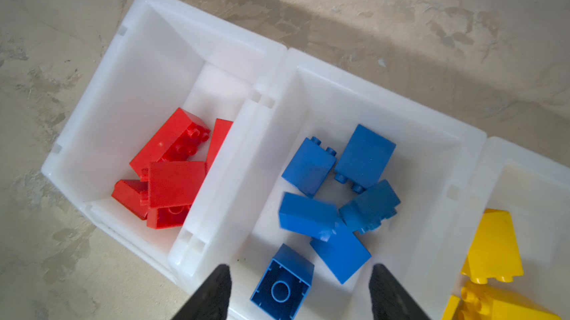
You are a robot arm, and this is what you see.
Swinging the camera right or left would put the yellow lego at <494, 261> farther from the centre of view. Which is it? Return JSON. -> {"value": "left"}
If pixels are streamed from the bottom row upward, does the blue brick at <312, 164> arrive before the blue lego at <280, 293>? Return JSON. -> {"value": "no"}
